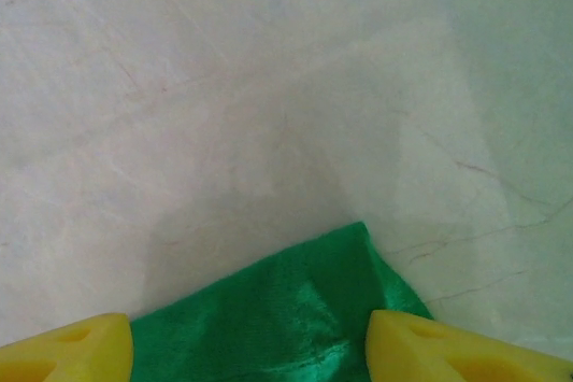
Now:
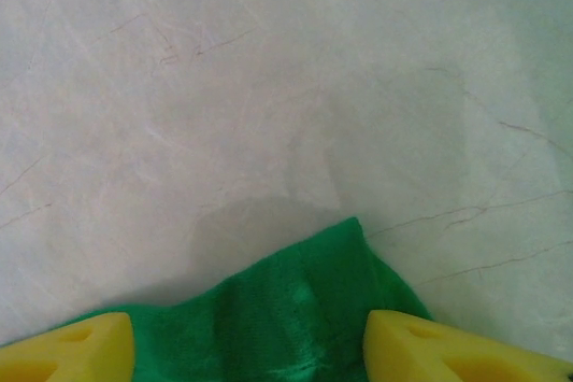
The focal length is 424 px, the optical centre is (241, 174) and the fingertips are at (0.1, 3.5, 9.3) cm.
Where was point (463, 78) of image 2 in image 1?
[423, 120]
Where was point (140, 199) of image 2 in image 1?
[105, 237]
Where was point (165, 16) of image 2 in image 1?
[127, 51]
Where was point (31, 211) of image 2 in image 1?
out of view
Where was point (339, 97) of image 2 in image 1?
[306, 136]
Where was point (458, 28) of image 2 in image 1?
[417, 73]
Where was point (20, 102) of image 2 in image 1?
out of view
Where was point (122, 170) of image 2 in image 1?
[84, 208]
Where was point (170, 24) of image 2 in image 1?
[133, 59]
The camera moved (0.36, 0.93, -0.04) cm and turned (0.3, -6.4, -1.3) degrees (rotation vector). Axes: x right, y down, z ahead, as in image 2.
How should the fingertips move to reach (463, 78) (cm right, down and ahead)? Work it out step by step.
Match in image 1: (423, 120)
Lens distortion: small
Without the rotation = (423, 120) rotated by (-0.3, 6.4, 1.3) degrees = (483, 124)
Parallax in y = 124 - 78 = 46 px
Pixels from centre = 124 - 174 = -50 px
Depth = (focal length * move down - pixels from centre * move ahead) / parallax = (424 * 0.93 - (-50) * (-0.04)) / 46 = (394.32 - 2) / 46 = 392.32 / 46 = 8.5 cm
Right of the camera = (x - centre x) * depth / focal length = (463 - 241) * 8.5 / 424 = 4.5 cm
Down from the camera = (y - centre y) * depth / focal length = (78 - 174) * 8.5 / 424 = -1.9 cm
From the fingertips = (right, down, depth) - fingertips = (4.5, -1.9, 8.5) - (0.1, 3.5, 9.3) = (4.4, -5.4, -0.8) cm
Between the fingers? no
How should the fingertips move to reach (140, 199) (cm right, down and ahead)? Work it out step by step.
Match in image 1: (105, 237)
Lens distortion: small
Without the rotation = (105, 237) rotated by (-0.3, 6.4, 1.3) degrees = (154, 235)
Parallax in y = 235 - 199 = 36 px
Pixels from centre = 235 - 174 = 61 px
Depth = (focal length * move down - pixels from centre * move ahead) / parallax = (424 * 0.93 - 61 * (-0.04)) / 36 = (394.32 - (-2.44)) / 36 = 396.76 / 36 = 11.0 cm
Right of the camera = (x - centre x) * depth / focal length = (140 - 241) * 11.0 / 424 = -2.6 cm
Down from the camera = (y - centre y) * depth / focal length = (199 - 174) * 11.0 / 424 = 0.6 cm
From the fingertips = (right, down, depth) - fingertips = (-2.6, 0.6, 11.0) - (0.1, 3.5, 9.3) = (-2.7, -2.9, 1.7) cm
Between the fingers? no
